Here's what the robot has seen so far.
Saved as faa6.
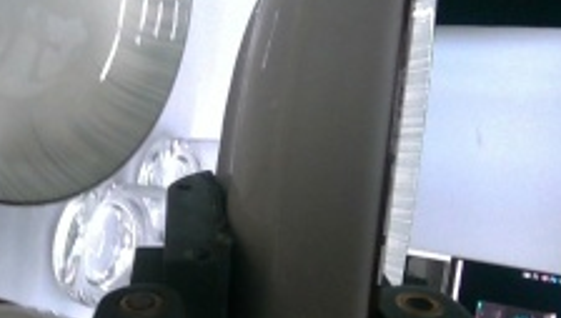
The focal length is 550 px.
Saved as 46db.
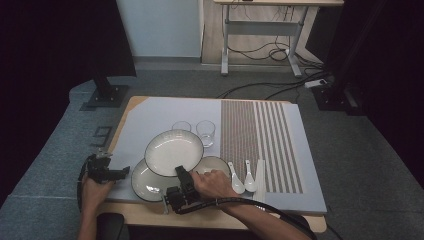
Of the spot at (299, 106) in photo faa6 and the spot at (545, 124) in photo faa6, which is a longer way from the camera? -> I'd go with the spot at (545, 124) in photo faa6.
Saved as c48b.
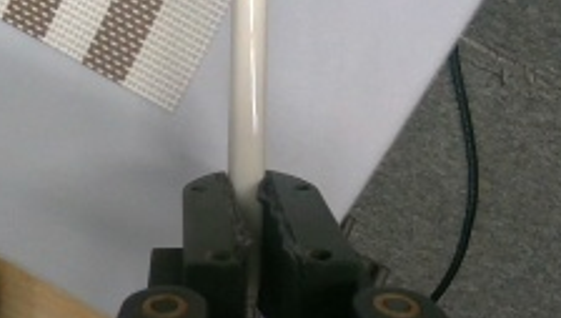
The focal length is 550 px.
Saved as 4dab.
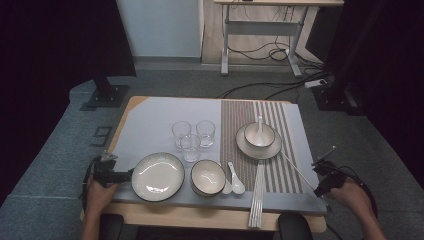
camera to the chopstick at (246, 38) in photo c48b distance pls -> 103 millimetres or so.
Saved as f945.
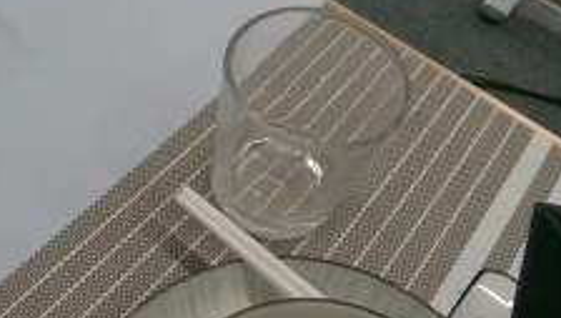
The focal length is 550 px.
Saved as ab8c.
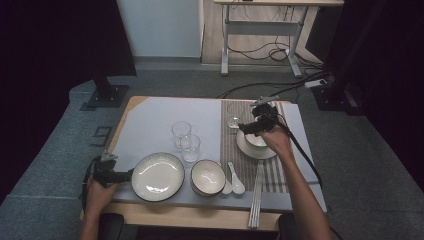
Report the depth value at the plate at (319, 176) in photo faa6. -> I'd say 69 millimetres.
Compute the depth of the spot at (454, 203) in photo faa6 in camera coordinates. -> 1809 millimetres or so.
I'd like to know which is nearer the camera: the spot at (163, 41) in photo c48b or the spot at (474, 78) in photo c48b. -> That would be the spot at (163, 41) in photo c48b.
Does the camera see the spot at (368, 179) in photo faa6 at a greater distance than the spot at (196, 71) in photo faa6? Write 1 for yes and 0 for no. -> 0
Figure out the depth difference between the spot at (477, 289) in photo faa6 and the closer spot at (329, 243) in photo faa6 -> The gap is 1694 millimetres.
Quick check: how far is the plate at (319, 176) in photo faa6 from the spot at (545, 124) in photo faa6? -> That's roughly 1838 millimetres.
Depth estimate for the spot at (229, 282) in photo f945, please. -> 220 millimetres from the camera.
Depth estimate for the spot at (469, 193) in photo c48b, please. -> Its depth is about 843 millimetres.
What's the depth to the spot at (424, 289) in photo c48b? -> 867 millimetres or so.
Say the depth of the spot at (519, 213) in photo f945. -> 307 millimetres or so.
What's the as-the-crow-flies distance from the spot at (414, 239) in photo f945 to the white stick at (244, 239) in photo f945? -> Somewhere around 103 millimetres.
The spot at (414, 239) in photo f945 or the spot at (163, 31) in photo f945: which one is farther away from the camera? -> The spot at (163, 31) in photo f945 is the farther one.
